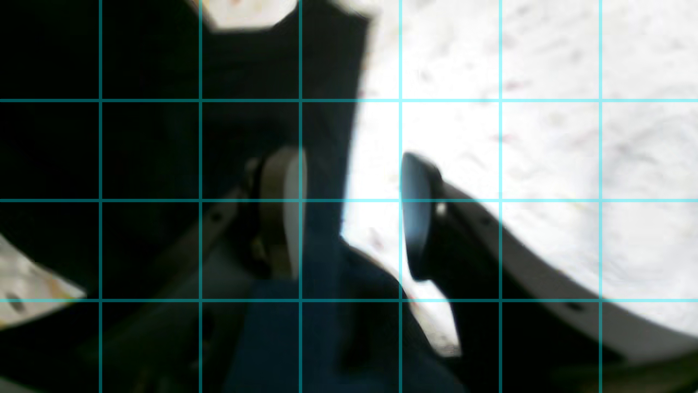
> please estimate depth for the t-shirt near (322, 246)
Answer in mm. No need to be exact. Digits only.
204
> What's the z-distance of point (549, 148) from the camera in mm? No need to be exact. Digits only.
214
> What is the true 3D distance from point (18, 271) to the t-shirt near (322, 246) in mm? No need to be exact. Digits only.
185
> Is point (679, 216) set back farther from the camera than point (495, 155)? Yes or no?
yes
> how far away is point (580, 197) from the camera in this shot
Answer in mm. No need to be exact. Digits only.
231
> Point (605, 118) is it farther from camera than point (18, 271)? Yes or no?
yes
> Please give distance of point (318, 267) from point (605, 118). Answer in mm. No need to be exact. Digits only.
232
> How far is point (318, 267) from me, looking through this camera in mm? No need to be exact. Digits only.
200
